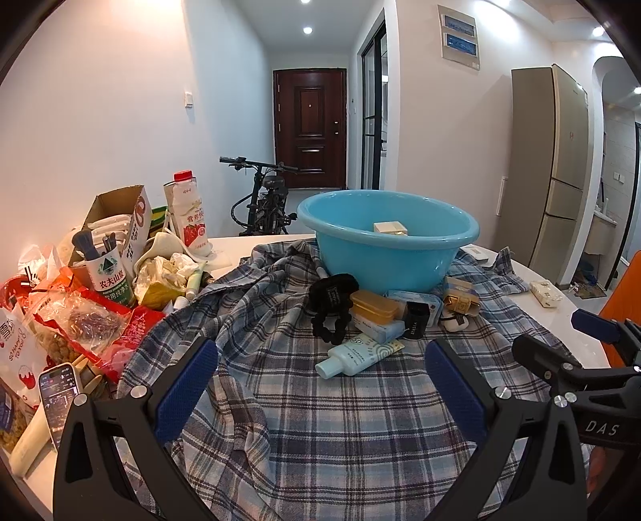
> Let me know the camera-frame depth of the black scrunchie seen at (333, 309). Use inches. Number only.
12.2
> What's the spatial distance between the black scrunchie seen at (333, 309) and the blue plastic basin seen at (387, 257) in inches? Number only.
3.7
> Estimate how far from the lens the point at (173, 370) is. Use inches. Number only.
3.0
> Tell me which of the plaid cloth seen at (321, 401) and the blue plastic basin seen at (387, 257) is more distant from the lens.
blue plastic basin
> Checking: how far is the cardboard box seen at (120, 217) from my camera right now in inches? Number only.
14.2
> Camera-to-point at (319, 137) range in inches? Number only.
141.0
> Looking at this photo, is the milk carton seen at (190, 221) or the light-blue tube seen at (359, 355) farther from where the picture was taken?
milk carton
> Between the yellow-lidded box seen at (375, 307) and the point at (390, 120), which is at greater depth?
point at (390, 120)
